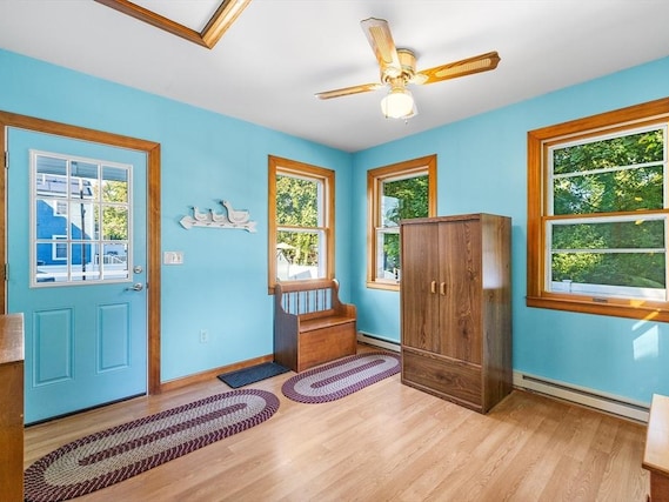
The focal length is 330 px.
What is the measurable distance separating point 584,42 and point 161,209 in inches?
133

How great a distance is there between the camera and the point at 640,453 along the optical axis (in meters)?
1.97

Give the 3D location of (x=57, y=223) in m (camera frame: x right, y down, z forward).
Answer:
(-2.06, -0.20, 2.45)

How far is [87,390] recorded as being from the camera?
2.54m

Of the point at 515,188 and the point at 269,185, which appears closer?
the point at 515,188

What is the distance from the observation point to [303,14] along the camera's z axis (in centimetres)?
184

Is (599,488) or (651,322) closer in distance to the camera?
(599,488)

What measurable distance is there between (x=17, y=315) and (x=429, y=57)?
2820 millimetres

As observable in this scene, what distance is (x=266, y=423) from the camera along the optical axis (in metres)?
2.36

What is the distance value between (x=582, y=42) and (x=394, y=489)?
9.60 ft

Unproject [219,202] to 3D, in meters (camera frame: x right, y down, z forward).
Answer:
(-1.15, -0.48, 3.26)

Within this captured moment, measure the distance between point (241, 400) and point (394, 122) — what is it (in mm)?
3037

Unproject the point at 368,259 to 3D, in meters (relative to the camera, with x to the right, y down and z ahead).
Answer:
(0.45, 0.11, 4.31)

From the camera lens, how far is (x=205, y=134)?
3.15m

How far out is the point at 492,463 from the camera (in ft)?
6.30

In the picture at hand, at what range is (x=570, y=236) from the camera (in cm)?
274

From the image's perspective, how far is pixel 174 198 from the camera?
2969mm

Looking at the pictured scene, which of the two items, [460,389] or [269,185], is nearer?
[460,389]

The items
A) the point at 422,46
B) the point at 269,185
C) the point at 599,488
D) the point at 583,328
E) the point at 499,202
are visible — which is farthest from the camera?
the point at 269,185

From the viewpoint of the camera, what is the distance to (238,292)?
3.39m

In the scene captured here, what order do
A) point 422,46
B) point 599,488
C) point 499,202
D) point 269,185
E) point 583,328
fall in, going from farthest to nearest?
point 269,185
point 499,202
point 583,328
point 422,46
point 599,488

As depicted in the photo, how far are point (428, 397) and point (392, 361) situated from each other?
866 mm

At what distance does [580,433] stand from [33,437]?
3.68 metres
